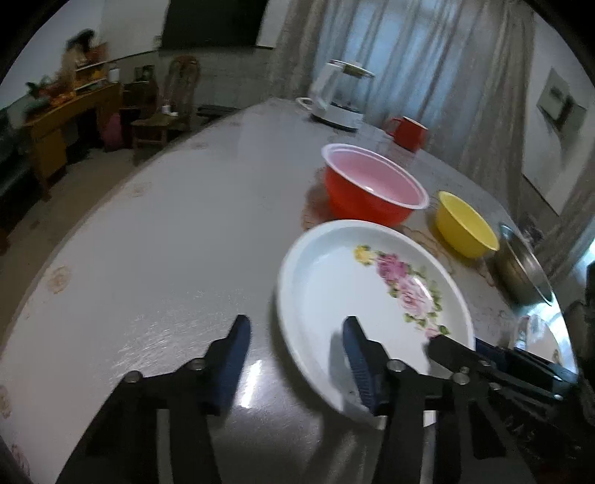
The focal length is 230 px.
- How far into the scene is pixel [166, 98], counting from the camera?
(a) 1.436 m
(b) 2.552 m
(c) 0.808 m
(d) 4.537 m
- (a) 1.436 m
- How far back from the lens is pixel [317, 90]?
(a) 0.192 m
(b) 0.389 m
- (b) 0.389 m
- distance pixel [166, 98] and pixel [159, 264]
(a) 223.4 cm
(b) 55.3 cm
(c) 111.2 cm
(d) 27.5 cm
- (a) 223.4 cm
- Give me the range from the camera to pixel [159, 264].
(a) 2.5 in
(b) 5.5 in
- (b) 5.5 in
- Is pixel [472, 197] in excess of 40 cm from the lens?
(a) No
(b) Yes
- (b) Yes
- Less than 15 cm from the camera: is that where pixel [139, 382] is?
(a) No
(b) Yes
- (b) Yes
